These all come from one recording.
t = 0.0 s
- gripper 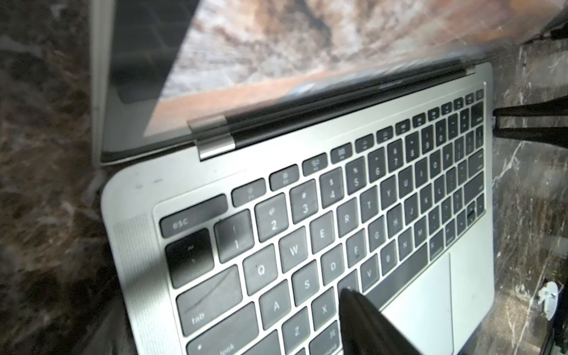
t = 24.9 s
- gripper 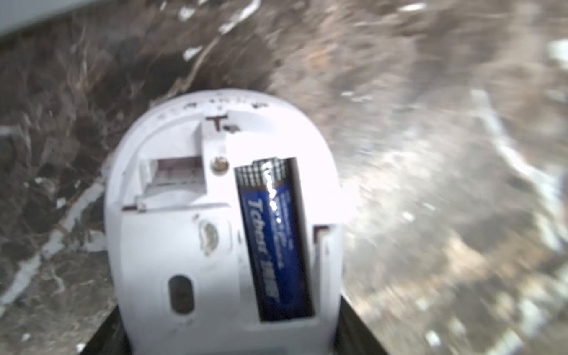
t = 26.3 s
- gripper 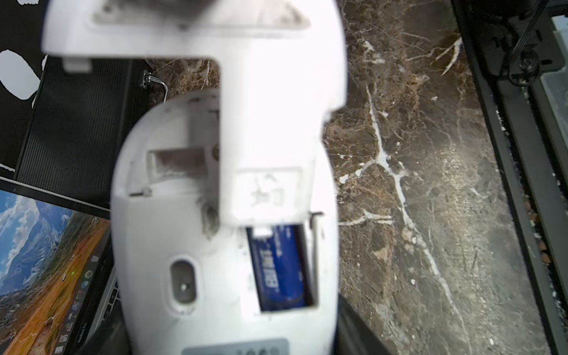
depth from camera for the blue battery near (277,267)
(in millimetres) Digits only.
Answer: 73
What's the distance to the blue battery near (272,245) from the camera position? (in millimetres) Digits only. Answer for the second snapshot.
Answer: 70
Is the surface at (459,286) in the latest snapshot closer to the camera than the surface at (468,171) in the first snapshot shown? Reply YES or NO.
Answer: NO.
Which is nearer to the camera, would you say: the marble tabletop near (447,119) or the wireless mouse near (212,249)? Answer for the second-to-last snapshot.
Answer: wireless mouse
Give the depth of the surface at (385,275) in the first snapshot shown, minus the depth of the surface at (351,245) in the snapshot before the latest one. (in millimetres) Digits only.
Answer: 66
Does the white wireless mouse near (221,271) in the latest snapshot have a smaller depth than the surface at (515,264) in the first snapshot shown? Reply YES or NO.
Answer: YES.
